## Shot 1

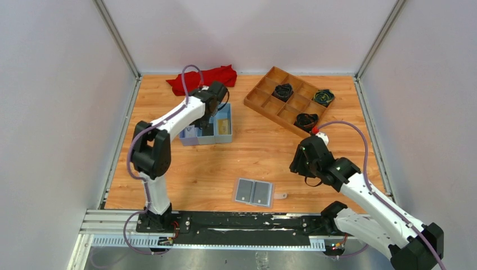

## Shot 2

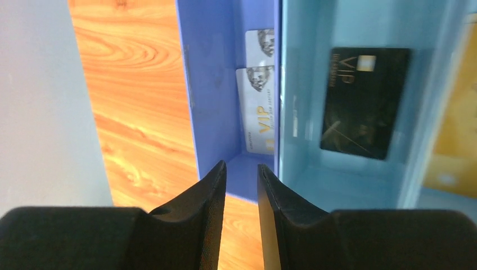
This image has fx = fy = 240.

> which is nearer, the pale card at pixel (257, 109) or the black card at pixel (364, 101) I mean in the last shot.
The black card
